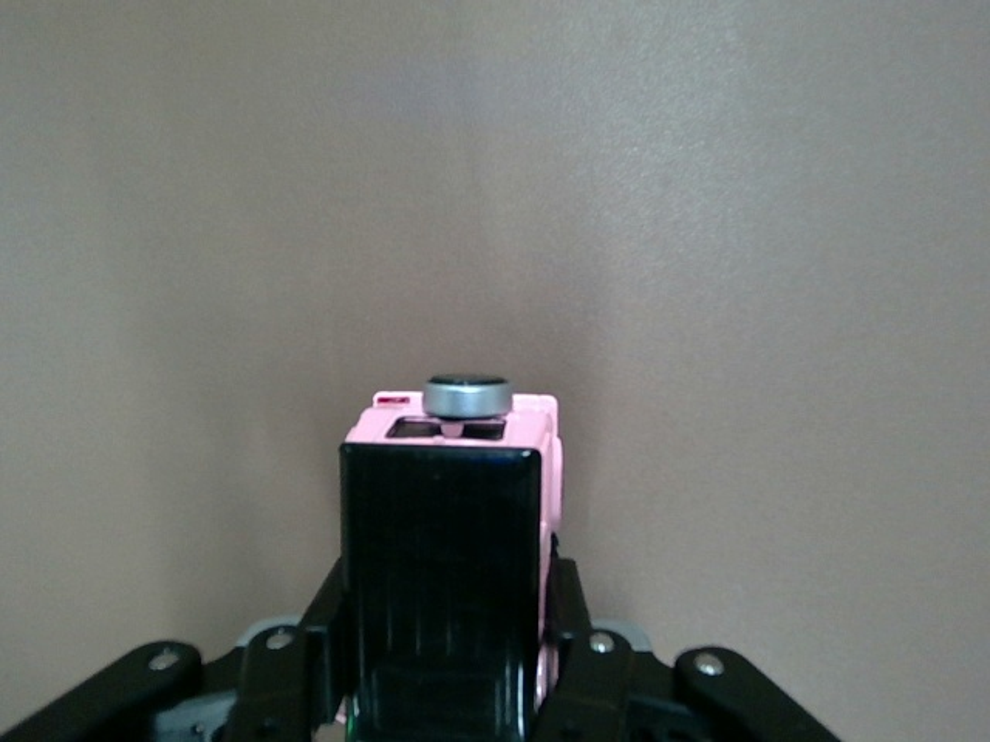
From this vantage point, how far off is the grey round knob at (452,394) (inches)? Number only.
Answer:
5.2
